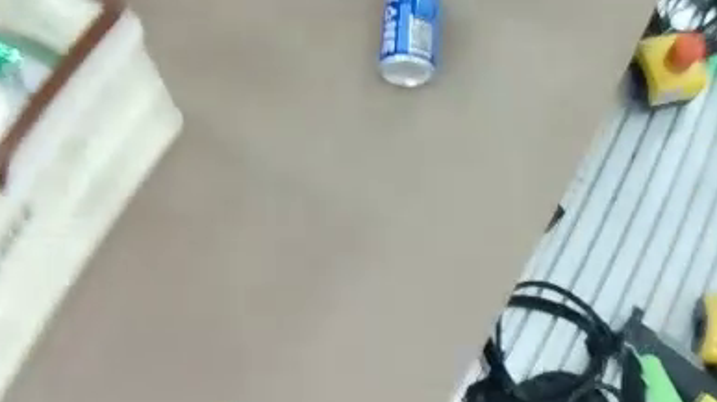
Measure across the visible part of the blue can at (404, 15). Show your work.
Physical span: about 5.0 cm
Endpoints: (383, 15), (437, 17)
Apparent span = sqrt((437 - 383)^2 + (17 - 15)^2) = 54 px
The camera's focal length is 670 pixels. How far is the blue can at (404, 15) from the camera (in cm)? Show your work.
Distance from the camera = focal length * physical span / apparent span = 670 * 5.0 / 54 = 62.0 cm
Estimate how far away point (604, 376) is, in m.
0.684
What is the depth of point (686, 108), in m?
0.806
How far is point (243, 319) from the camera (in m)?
0.561
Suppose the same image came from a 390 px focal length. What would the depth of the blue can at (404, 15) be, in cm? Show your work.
Distance from the camera = focal length * physical span / apparent span = 390 * 5.0 / 54 = 36.1 cm
